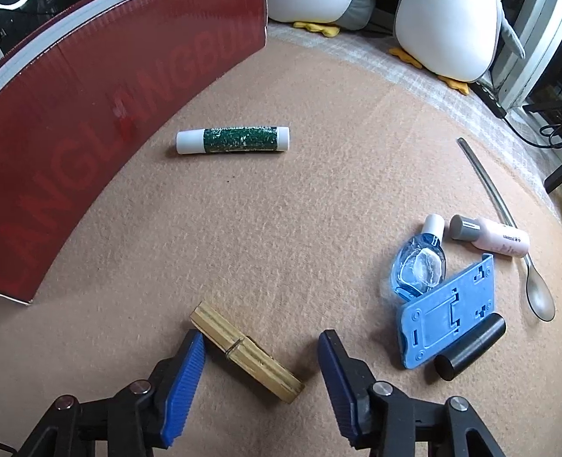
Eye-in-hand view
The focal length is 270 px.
<question>Depth check: is the point at [332, 314] in front of the point at [229, 188] from the camera's point of view?</question>
<answer>Yes</answer>
<question>depth of the point at [108, 113]
Give it in centimetres. No need to be exact. Don't use digits.</question>
<answer>Thirteen centimetres</answer>
<question>Along the viewing direction, how far away is the point at [90, 251]? Give it in centimetres. No need to be exact. Don't use digits.</question>
<answer>Thirteen centimetres</answer>
<question>What is the distance between the camera and the point at [93, 216]? Give it in centimetres. No need to be exact. Don't use digits.</question>
<answer>Fourteen centimetres</answer>
<question>Could you estimate how far the point at [239, 293] is from the camera? Give it in centimetres. No need to be exact. Don't use digits.</question>
<answer>Thirteen centimetres</answer>
